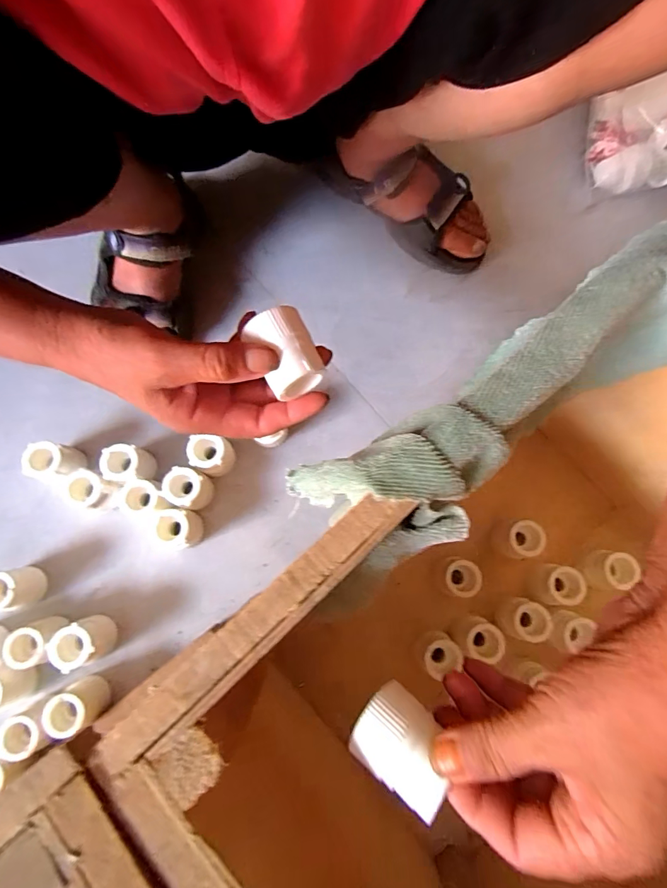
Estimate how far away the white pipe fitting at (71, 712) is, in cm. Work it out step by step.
Edges: (43, 730), (109, 686)
Real size ≈ 7.2 cm
Size in the image = √((109 − 43)² + (730 − 686)²) = 79 px
Focal length ≈ 420 px
Depth = focal length × real size / size in the image = 420 × 7.2 / 79 = 38.3 cm
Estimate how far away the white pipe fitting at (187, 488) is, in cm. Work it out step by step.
Edges: (160, 488), (214, 488)
Real size ≈ 5.5 cm
Size in the image = 214 − 160 = 54 px
Depth = focal length × real size / size in the image = 420 × 5.5 / 54 = 42.8 cm
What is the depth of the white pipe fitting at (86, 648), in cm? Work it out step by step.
Edges: (47, 659), (117, 625)
Real size ≈ 7.2 cm
Size in the image = √((117 − 47)² + (659 − 625)²) = 78 px
Depth = focal length × real size / size in the image = 420 × 7.2 / 78 = 38.8 cm
